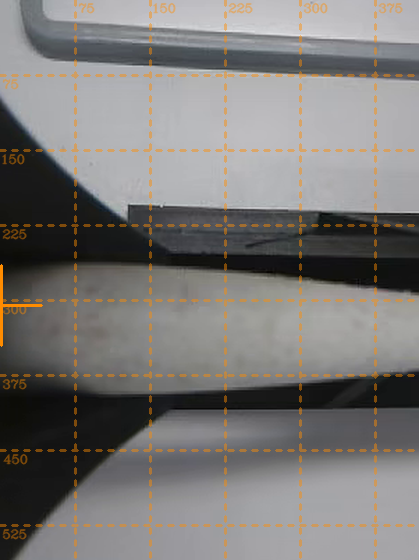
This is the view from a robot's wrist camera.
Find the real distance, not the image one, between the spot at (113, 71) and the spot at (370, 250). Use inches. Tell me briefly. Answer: About 6.3 in.
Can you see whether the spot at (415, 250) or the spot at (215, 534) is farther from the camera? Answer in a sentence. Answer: I think the spot at (215, 534).
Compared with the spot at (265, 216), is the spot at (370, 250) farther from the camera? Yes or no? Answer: no
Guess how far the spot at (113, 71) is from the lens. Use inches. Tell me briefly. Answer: Looks like 10.7 in.
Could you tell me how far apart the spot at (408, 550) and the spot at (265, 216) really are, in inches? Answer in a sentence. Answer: It comes to 5.6 in.
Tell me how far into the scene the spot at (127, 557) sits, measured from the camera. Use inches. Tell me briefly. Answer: Roughly 9.9 in from the viewpoint.
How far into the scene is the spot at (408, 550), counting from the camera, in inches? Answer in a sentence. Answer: The camera is 10.1 in from the spot at (408, 550).
